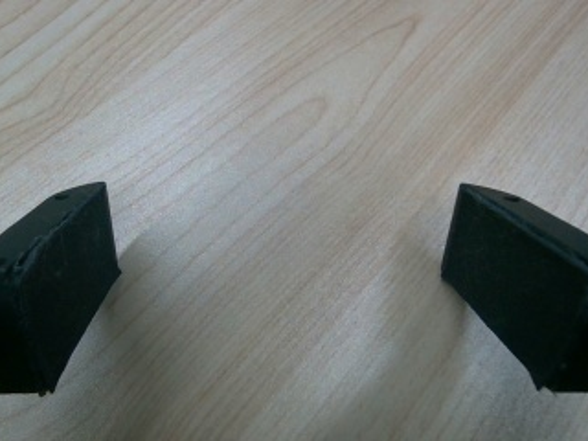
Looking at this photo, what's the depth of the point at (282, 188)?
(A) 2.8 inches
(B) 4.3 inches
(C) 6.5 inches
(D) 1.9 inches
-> B
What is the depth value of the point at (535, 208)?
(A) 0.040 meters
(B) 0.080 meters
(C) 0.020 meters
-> B
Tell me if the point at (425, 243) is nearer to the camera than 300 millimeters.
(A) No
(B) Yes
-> B
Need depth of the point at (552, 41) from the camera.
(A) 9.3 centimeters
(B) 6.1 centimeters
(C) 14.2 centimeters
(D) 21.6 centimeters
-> C
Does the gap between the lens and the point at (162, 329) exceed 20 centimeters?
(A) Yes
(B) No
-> B
